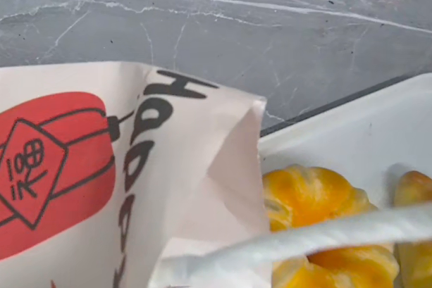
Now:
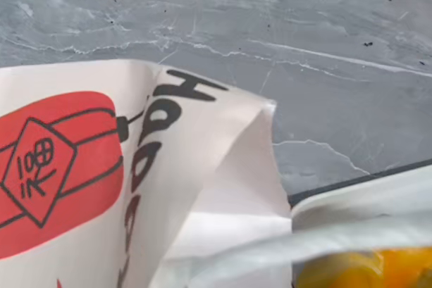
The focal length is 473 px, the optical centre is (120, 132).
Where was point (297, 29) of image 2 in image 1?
out of view
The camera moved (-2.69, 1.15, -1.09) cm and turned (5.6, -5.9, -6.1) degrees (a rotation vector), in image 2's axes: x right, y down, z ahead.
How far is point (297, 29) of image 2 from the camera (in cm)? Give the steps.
In image 1: out of view, so can't triangulate
Depth ≈ 42.1 cm
